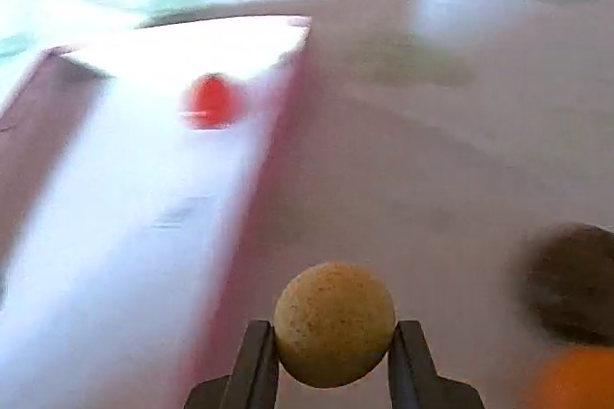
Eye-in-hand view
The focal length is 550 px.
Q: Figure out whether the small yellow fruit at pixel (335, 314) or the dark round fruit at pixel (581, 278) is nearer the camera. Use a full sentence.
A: In the comparison between the dark round fruit at pixel (581, 278) and the small yellow fruit at pixel (335, 314), the closer to the camera is the small yellow fruit.
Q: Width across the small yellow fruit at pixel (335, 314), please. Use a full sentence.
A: The estimated width of the small yellow fruit at pixel (335, 314) is 1.0 in.
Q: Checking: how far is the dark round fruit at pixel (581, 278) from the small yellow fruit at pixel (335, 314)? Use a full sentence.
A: The segment joining the dark round fruit at pixel (581, 278) and the small yellow fruit at pixel (335, 314) has a length of 4.5 in.
